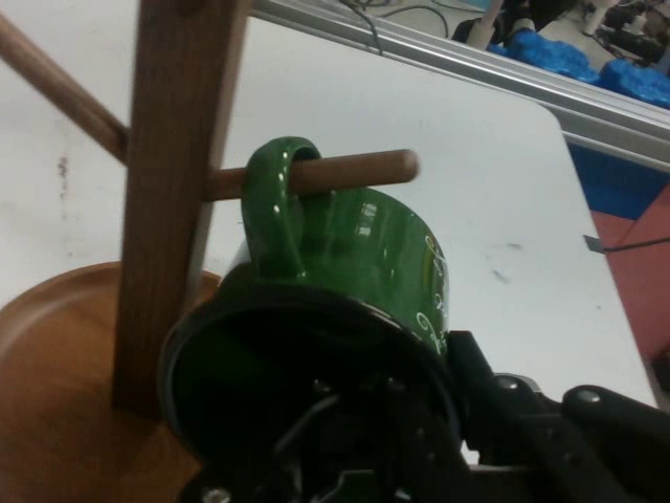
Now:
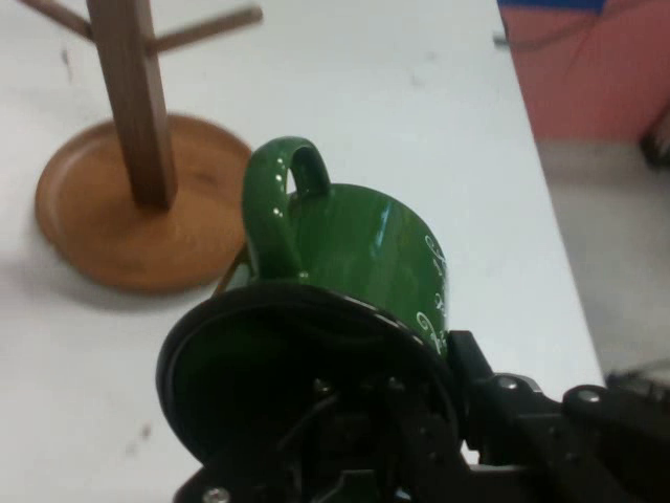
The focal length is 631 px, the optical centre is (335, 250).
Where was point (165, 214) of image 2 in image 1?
[156, 422]
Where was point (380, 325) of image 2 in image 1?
moved
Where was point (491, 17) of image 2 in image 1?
[580, 214]
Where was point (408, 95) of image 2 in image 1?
[492, 292]
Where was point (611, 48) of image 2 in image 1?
[643, 259]
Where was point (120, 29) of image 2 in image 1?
[180, 154]
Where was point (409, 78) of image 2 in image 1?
[492, 269]
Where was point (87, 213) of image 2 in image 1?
[37, 404]
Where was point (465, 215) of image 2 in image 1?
hidden
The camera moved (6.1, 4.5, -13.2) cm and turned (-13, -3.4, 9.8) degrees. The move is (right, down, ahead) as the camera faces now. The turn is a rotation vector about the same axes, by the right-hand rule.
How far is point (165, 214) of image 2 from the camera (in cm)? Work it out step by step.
In image 1: (156, 422)
Lens distortion: small
Without the rotation = (156, 422) rotated by (13, 3.4, -9.8) degrees = (220, 297)
Disparity in y = 297 − 214 = 83 px
Pixels from centre = 297 − 250 = 47 px
Depth = (focal length × move down − pixels from centre × move ahead) ÷ disparity = (631 × 4.5 − 47 × (-13.2)) ÷ 83 = (2839.5 − (-620.4)) ÷ 83 = 3459.9 ÷ 83 = 41.7 cm
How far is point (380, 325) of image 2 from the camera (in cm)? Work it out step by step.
In image 1: it moved, so can't triangulate
Estimated depth ≈ 14.1 cm
